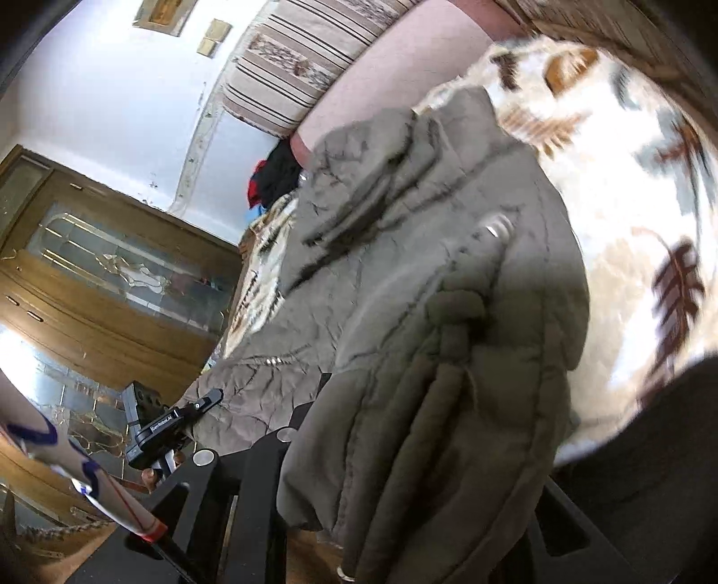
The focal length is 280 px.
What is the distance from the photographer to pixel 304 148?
2.458 feet

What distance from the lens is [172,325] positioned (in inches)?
47.43

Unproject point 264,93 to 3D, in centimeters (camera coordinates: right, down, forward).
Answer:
(-27.3, -65.6, 61.2)

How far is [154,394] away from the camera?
34.4 centimetres

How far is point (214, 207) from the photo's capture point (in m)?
1.35

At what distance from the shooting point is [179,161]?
1.05m

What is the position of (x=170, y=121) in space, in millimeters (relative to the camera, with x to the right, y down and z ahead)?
(-857, -876, 841)

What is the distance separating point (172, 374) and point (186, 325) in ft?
0.89

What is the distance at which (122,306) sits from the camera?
101.9 centimetres

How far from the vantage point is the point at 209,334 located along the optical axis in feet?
4.40

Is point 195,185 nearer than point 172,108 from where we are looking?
No

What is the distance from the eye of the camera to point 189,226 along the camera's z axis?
1.34 metres

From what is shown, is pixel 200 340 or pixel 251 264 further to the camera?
pixel 200 340

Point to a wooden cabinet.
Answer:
[98, 279]

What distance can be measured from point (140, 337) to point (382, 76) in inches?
57.06

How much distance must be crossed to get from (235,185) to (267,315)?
900mm

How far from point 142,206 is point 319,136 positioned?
121.7 centimetres

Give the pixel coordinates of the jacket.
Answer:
[404, 251]
